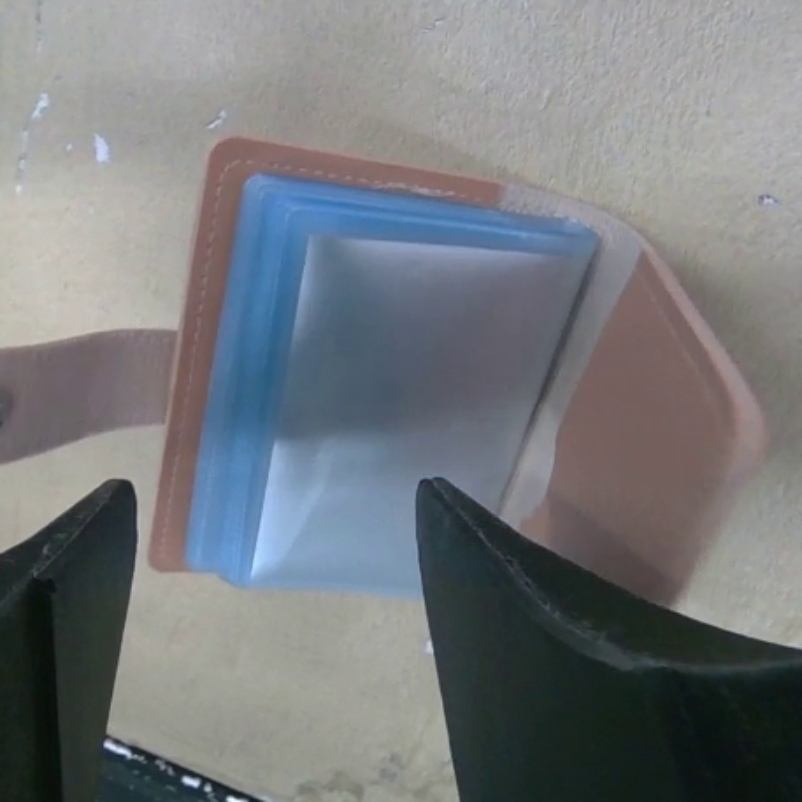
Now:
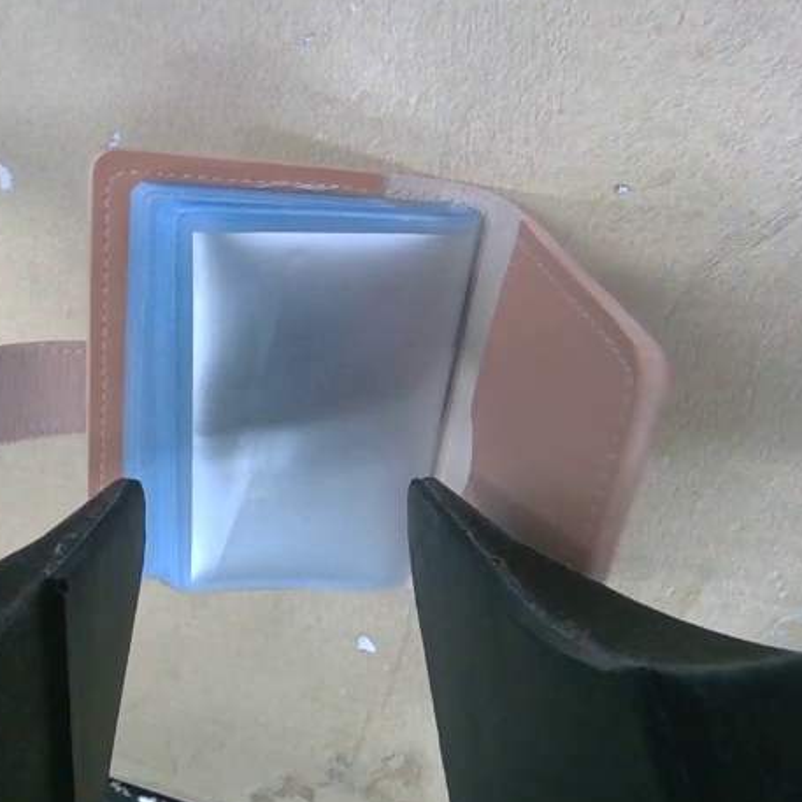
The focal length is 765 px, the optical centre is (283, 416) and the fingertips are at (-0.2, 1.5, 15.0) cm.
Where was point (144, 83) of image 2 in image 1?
[257, 60]
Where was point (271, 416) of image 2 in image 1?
[355, 424]
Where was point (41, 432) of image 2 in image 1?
[125, 423]
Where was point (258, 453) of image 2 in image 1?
[339, 460]
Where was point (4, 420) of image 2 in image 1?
[96, 412]
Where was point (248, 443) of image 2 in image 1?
[329, 448]
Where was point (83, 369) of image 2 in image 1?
[171, 361]
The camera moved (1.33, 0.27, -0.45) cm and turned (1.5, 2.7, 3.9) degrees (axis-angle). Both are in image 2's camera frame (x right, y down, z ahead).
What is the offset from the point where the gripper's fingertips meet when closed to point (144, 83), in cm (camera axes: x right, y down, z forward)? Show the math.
In image 1: (257, 60)
Lens distortion: small
With the camera's turn undone = (257, 60) rotated by (-1.5, -2.7, -3.9) degrees = (198, 87)
Parallax in x = 198 - 144 = 54 px
Pixels from centre = 198 - 283 = -85 px
Depth = (focal length · move right - pixels from centre · move ahead) / parallax = (765 · 1.33 - (-85) · (-0.45)) / 54 = (1017.45 - 38.25) / 54 = 979.2 / 54 = 18.1 cm
Right of the camera = (x - centre x) · depth / focal length = (144 - 283) · 18.1 / 765 = -3.3 cm
Down from the camera = (y - centre y) · depth / focal length = (83 - 416) · 18.1 / 765 = -7.9 cm
Offset = (right, down, depth) - fingertips = (-3.3, -7.9, 18.1) - (-0.2, 1.5, 15.0) = (-3.1, -9.4, 3.1) cm
Is that point where the fingertips would close? no
